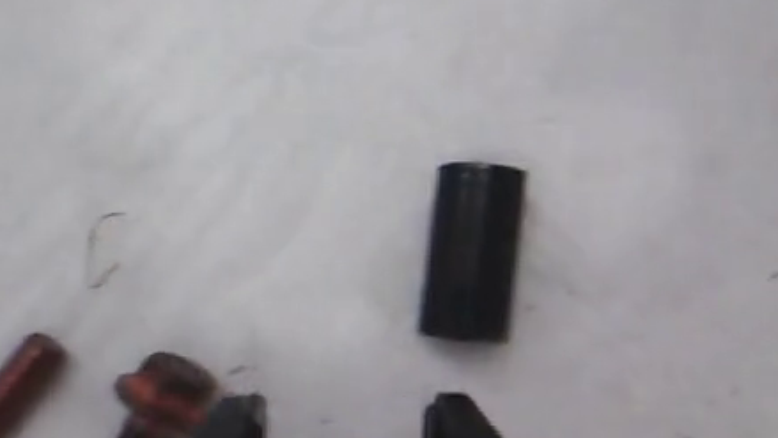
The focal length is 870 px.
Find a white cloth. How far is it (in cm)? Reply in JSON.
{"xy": [566, 6], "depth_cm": 17.7}
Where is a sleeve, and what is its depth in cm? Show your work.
Pixel: (472, 252)
Endpoints: (462, 340), (481, 164)
Apparent size = sqrt((481 - 462)^2 + (340 - 164)^2) = 177 px
Real size: about 3.4 cm
Distance = focal length * real size / apparent size = 870 * 3.4 / 177 = 16.7 cm
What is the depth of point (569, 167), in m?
0.176
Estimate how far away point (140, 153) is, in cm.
18.0
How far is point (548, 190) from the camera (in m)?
0.176
